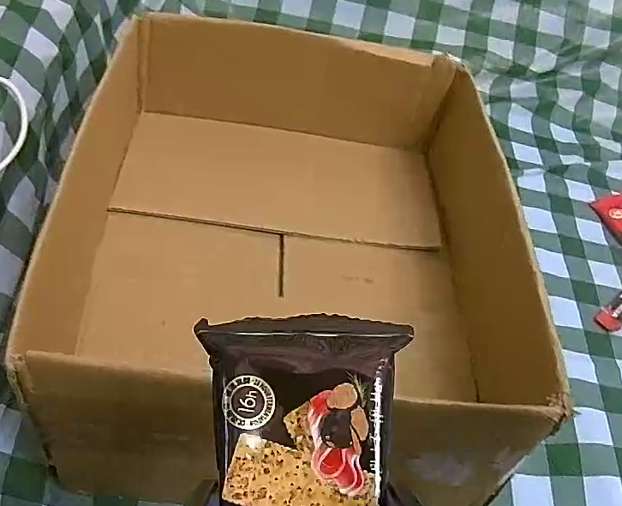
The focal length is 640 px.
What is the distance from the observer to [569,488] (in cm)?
39.8

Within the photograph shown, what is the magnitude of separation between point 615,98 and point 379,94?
38.5 centimetres

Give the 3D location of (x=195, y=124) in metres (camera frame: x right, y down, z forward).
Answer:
(-0.101, -0.115, 0.551)

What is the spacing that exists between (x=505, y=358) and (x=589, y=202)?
333 mm

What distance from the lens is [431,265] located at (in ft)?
1.59

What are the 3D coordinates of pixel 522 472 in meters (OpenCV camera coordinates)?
(0.147, 0.148, 0.404)

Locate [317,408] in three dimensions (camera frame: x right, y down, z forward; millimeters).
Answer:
(1, 35, 139)

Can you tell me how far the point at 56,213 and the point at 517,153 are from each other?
49.6 centimetres

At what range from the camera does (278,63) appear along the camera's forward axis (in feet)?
1.71

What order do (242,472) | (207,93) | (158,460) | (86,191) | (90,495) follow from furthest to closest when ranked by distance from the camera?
(207,93) > (86,191) > (90,495) > (158,460) > (242,472)

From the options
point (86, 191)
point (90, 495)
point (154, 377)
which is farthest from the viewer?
point (86, 191)

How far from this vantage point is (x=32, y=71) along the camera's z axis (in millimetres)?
438

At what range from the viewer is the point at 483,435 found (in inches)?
11.84

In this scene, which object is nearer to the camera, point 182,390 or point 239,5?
point 182,390

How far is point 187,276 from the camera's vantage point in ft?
1.43

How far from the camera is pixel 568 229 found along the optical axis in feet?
1.95

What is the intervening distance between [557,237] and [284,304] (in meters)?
0.30

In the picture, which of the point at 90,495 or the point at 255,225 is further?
the point at 255,225

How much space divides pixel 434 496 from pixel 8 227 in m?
0.34

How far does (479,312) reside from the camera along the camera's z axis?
1.382ft

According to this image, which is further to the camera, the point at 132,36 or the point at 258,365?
the point at 132,36

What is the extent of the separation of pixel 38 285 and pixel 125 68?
8.97 inches

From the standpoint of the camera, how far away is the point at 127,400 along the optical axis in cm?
27.7
